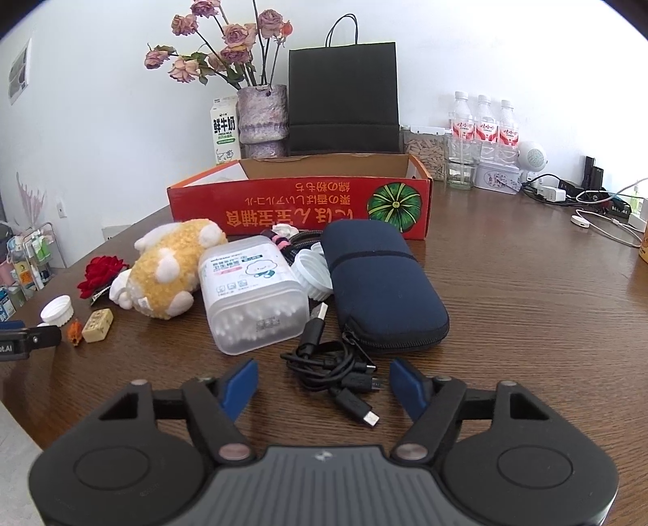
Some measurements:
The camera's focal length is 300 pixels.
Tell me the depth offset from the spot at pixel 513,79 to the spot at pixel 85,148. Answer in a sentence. Along the optical axis, the spot at pixel 85,148 is offset behind the spot at pixel 513,79 by 37.6 cm.
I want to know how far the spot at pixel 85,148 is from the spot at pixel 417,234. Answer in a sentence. As the crow flies, the spot at pixel 85,148 to the spot at pixel 417,234 is 140.8 cm.
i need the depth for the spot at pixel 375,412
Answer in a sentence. The estimated depth of the spot at pixel 375,412 from the camera is 15.0 cm.
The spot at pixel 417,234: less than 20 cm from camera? nope
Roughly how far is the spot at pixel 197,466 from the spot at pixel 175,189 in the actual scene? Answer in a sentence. The real-world distance between the spot at pixel 197,466 and the spot at pixel 175,189 is approximately 38.0 cm.
